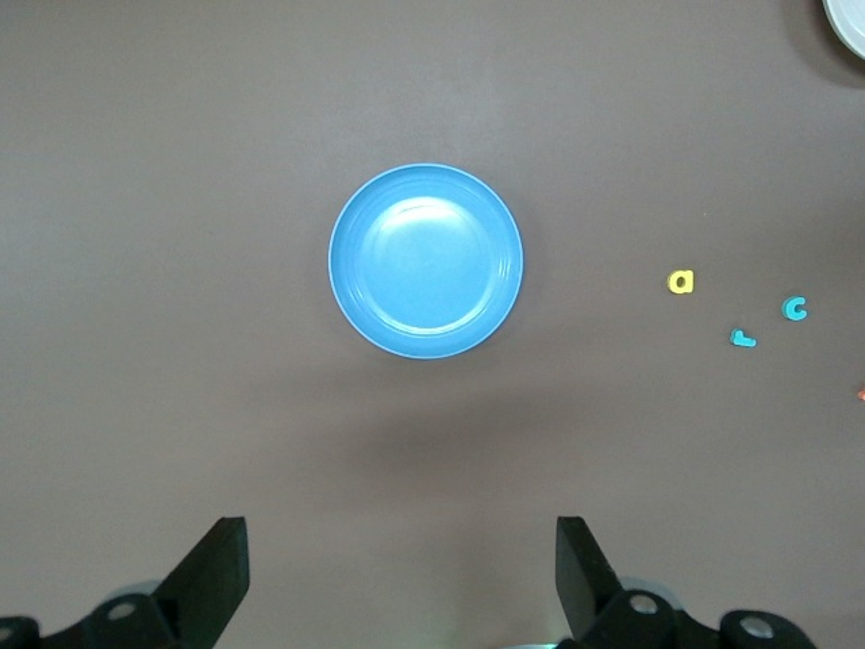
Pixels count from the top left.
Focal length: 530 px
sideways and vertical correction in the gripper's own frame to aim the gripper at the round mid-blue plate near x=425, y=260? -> left by 0.3 centimetres / up by 10.1 centimetres
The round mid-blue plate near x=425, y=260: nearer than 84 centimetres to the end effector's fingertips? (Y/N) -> Y
